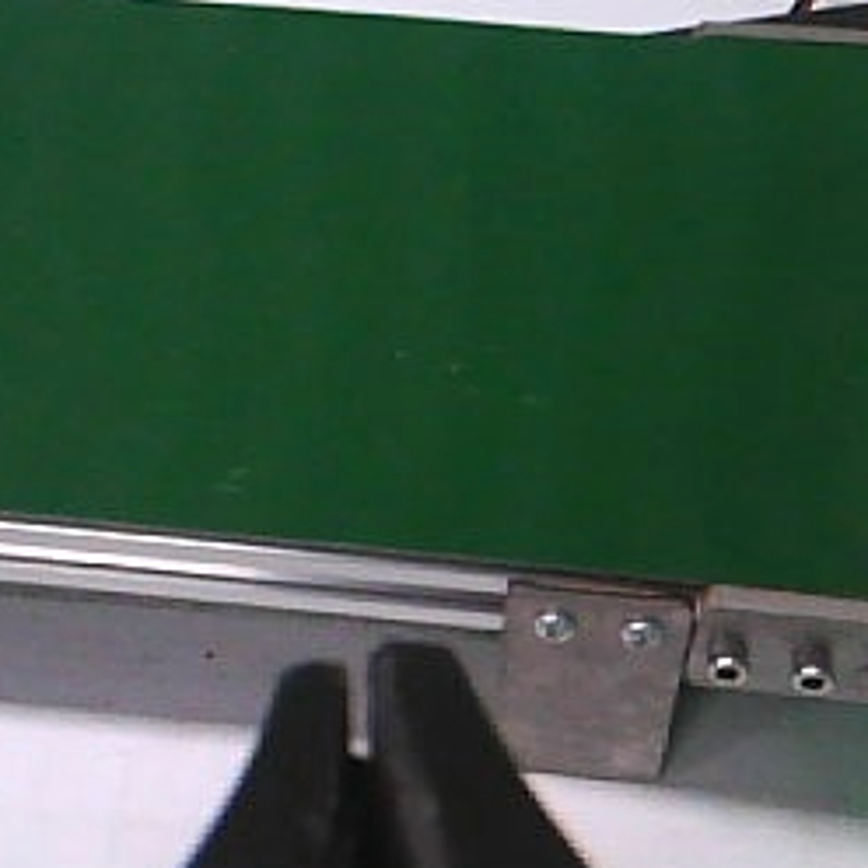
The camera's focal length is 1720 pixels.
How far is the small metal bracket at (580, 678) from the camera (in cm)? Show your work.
True size ≈ 3.1 cm
Edge pixels: (506, 672), (677, 687)
Apparent size = √((677 - 506)² + (687 - 672)²) = 172 px
Distance from the camera = focal length × true size / apparent size = 1720 × 3.1 / 172 = 31.0 cm
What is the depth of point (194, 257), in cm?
35.2
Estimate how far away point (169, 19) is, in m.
0.399
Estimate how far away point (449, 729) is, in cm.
9.9
